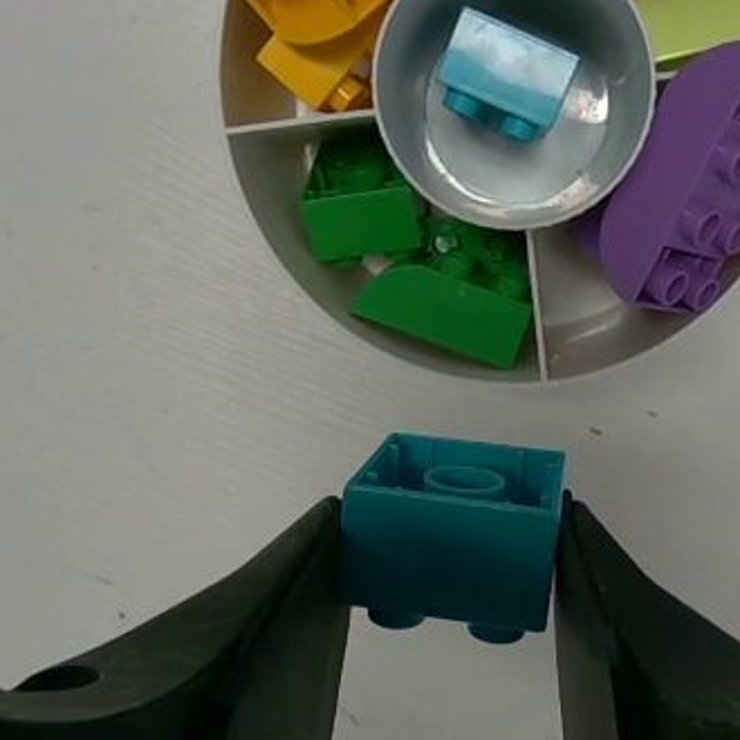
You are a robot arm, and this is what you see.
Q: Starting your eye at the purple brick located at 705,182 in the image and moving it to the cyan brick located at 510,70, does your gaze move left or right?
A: left
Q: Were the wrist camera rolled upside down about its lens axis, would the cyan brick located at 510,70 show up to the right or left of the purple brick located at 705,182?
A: right
